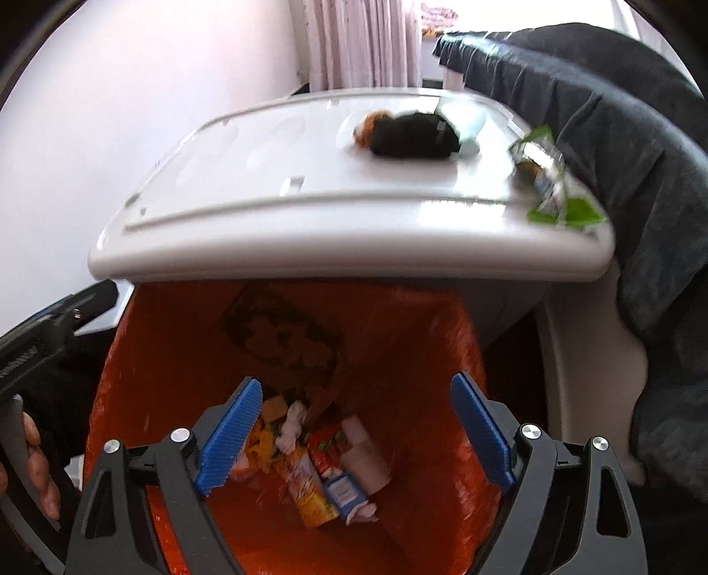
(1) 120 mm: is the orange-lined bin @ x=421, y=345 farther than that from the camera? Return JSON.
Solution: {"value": true}
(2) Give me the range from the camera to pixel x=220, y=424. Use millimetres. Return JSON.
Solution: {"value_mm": 75}
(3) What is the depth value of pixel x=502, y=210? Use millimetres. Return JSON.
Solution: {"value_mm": 195}
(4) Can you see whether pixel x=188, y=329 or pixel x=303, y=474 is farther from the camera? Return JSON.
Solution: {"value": "pixel x=303, y=474"}
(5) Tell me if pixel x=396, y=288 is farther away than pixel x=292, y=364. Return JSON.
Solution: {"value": false}
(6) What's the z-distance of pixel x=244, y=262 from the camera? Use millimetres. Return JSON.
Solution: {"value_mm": 194}
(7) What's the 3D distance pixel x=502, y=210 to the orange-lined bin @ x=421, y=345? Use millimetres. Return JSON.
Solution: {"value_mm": 137}
